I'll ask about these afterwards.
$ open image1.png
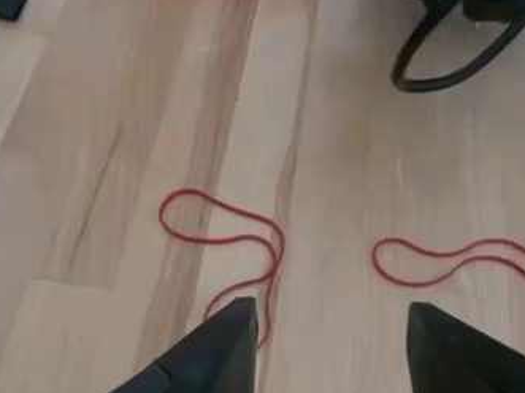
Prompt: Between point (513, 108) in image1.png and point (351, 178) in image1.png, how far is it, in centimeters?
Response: About 14.1 cm apart.

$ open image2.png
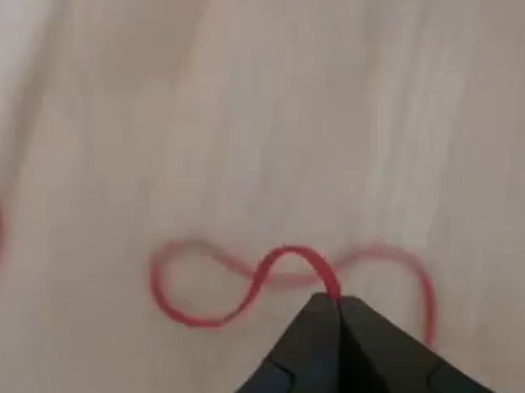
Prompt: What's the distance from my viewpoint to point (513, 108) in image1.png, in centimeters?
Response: 37.3 cm or so.

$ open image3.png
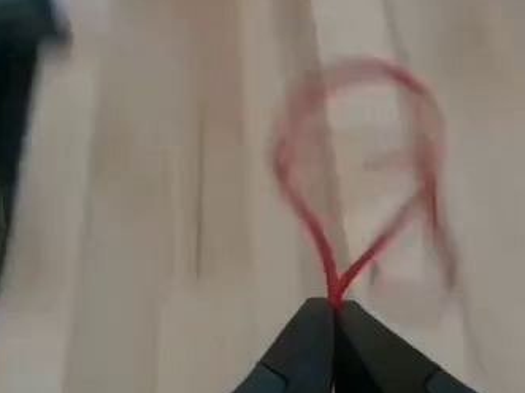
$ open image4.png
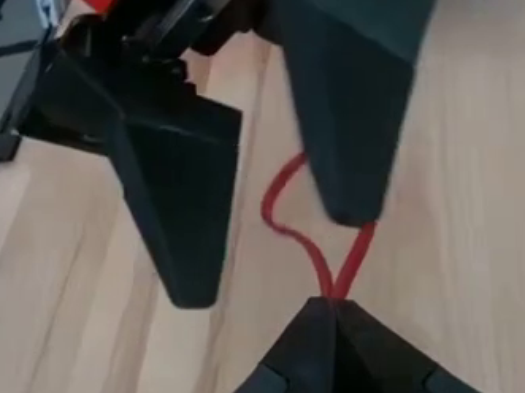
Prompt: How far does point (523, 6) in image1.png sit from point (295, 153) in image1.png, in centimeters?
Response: Roughly 15.8 cm in a straight line.

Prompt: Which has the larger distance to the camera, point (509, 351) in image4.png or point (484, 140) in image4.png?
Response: Point (484, 140) in image4.png is deeper.

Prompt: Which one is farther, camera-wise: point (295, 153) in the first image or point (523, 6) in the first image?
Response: The more distant is point (295, 153) in the first image.

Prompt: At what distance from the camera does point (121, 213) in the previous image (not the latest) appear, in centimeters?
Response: Looks like 28.0 cm.

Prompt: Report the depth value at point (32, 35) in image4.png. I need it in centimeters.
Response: 221.8 cm.

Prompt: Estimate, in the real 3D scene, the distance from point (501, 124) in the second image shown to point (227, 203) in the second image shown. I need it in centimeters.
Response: Estimated: 9.5 cm.

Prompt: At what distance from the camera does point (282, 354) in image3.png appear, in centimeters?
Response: It's roughly 7.6 cm from the lens.

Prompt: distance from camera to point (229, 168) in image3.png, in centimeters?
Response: Maybe 27.8 cm.

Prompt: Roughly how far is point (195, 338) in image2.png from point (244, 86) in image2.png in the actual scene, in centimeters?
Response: Around 8.6 cm, point to point.

